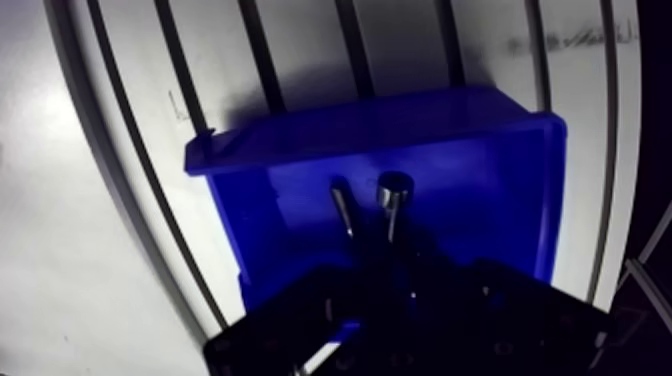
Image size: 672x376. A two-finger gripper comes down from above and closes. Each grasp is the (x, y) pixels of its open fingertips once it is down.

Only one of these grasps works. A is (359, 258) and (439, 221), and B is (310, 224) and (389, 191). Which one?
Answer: B

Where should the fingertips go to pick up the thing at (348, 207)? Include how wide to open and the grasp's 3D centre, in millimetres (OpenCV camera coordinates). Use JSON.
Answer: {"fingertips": [[320, 206], [369, 190]], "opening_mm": 32, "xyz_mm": [14, 4, 227]}

